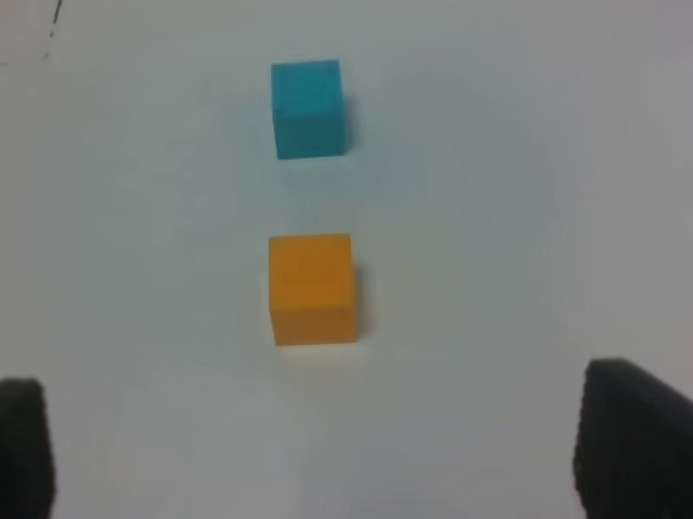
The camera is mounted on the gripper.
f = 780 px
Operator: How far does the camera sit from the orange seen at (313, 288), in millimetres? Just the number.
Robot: 364
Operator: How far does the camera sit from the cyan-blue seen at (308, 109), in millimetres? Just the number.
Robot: 433
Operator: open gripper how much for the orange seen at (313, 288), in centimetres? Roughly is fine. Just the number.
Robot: 4
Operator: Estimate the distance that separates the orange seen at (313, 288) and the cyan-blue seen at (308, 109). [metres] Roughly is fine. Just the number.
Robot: 0.12
